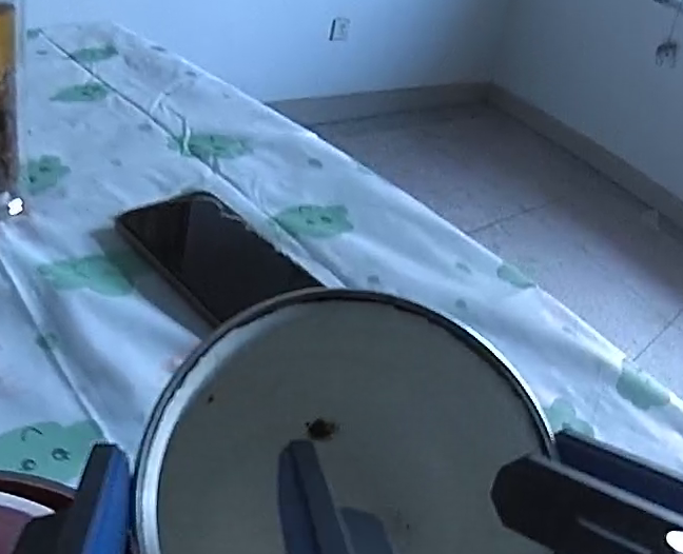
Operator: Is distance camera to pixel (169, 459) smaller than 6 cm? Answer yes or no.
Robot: no
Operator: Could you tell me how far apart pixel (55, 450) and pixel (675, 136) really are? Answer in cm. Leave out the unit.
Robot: 318.6
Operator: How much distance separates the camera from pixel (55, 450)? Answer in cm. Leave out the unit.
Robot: 24.9
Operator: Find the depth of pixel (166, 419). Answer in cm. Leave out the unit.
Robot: 13.2
